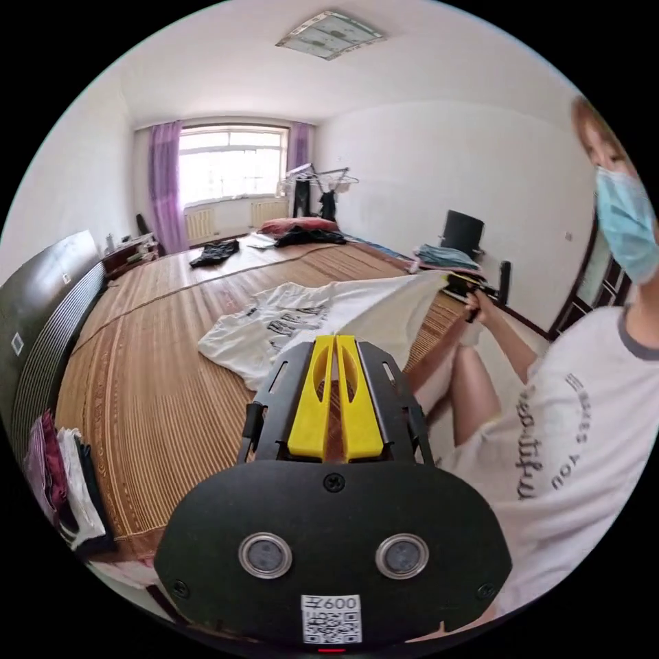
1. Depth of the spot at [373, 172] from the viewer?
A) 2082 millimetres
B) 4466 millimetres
B
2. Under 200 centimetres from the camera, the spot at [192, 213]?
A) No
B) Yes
A
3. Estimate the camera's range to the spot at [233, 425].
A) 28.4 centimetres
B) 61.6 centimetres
B
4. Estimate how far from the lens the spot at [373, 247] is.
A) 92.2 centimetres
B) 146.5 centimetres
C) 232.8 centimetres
C
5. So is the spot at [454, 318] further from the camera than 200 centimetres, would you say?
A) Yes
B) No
B
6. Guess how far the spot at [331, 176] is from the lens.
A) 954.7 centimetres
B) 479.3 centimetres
B
